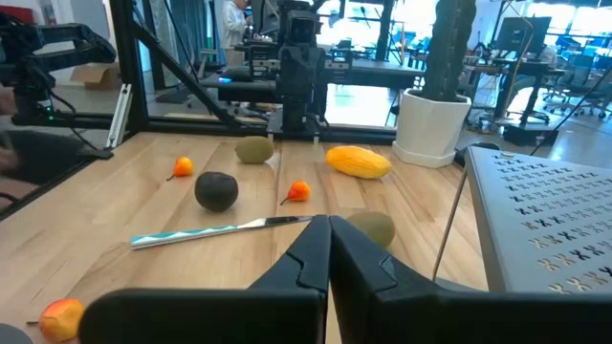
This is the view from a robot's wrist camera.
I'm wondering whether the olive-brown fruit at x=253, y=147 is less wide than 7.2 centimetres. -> Yes.
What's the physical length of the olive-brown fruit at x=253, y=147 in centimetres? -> 7.0
